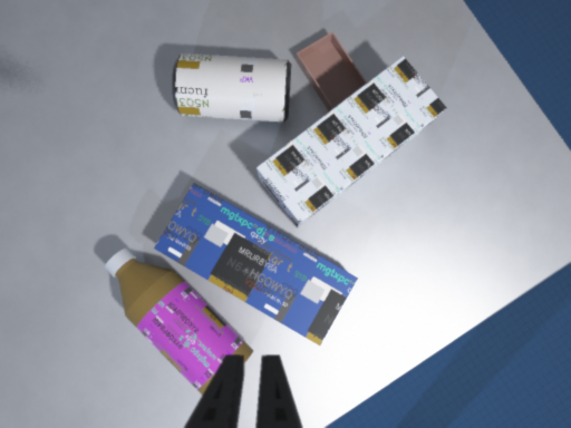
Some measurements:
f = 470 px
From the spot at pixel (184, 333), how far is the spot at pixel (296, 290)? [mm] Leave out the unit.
118
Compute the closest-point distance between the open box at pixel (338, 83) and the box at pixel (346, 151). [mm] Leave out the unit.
6
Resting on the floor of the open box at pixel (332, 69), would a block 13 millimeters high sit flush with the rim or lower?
Yes.
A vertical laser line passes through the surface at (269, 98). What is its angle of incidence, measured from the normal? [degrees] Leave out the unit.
35
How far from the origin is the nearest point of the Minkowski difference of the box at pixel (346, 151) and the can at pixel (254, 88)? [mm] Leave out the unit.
31
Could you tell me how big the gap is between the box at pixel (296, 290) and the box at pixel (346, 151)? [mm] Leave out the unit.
16
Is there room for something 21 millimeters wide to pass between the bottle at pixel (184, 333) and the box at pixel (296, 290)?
No.
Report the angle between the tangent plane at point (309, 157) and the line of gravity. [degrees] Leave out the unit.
90
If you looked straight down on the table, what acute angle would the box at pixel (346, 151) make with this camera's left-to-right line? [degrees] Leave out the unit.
38
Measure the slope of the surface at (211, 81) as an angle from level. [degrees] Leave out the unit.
12
